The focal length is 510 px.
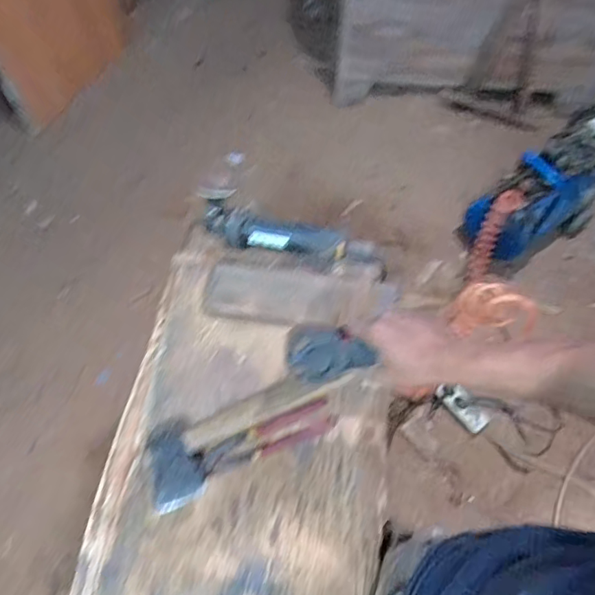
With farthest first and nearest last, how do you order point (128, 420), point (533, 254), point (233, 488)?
point (533, 254) > point (128, 420) > point (233, 488)

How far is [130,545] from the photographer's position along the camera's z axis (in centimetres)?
69.4

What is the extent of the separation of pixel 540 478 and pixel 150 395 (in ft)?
3.634

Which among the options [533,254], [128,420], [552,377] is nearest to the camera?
[552,377]

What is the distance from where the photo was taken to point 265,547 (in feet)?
2.284

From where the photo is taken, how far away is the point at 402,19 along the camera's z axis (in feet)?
7.307

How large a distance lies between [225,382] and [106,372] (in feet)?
3.437

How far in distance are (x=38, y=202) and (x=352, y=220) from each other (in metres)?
1.326

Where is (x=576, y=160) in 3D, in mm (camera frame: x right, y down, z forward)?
(870, -428, 1602)

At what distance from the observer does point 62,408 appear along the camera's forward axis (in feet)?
5.424

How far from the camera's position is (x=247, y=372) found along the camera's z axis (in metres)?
0.785

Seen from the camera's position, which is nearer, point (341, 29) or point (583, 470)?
point (583, 470)

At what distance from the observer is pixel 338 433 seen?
757 mm

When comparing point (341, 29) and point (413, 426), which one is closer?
point (413, 426)

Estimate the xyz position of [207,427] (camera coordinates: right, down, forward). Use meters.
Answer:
(-0.132, 0.190, 0.735)

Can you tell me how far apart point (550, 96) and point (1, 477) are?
279.3cm

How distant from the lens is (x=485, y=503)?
137.1 centimetres

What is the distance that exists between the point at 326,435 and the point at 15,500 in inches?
50.96

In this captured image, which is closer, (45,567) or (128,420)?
(128,420)

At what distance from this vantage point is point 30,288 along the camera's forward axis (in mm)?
1658

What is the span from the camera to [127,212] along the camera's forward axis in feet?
6.725

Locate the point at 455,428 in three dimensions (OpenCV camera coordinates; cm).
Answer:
(43.6, 36.1, 140.6)

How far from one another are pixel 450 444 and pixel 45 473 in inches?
49.39
